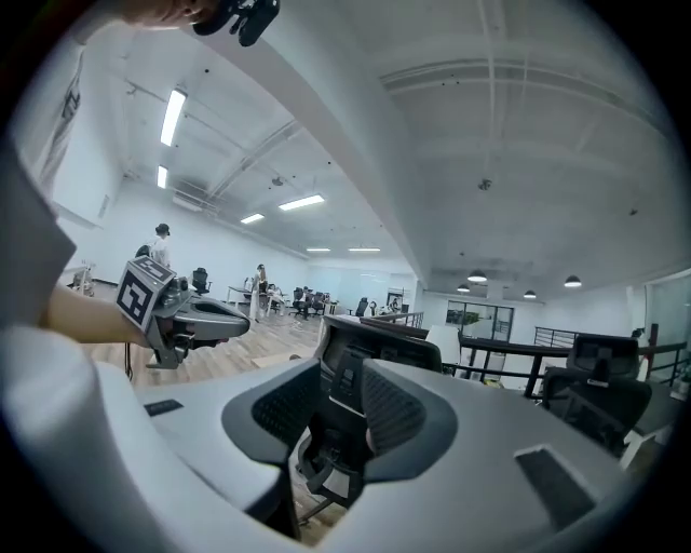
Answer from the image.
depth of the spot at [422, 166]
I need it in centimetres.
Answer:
I'd say 212 centimetres.
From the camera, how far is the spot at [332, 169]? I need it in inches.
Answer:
Looks like 107 inches.
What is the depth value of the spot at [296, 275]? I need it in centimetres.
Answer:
Roughly 656 centimetres.
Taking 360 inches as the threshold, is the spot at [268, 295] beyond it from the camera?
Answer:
No
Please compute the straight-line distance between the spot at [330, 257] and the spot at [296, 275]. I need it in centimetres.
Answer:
approx 171 centimetres
